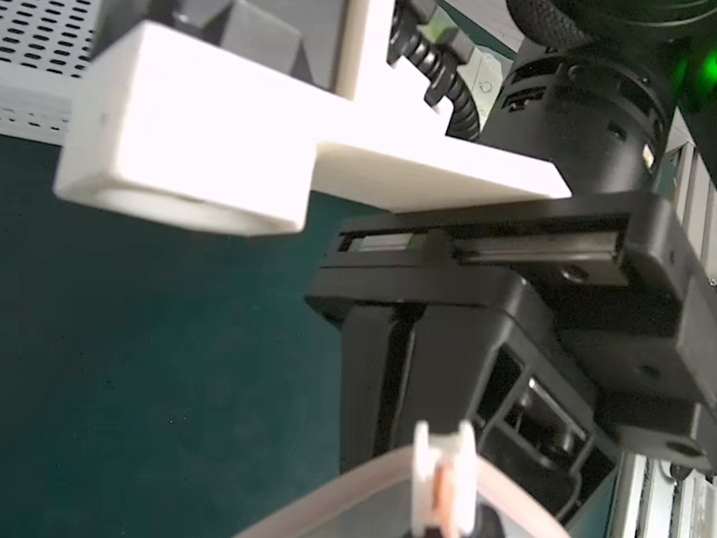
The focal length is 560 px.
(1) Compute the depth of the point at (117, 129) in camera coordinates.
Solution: 7.5 cm
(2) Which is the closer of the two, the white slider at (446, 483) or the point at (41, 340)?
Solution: the white slider at (446, 483)
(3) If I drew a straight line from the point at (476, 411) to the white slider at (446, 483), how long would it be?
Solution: 3.4 cm
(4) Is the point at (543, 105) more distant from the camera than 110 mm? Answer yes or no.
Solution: yes
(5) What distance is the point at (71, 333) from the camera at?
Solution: 37.4 cm
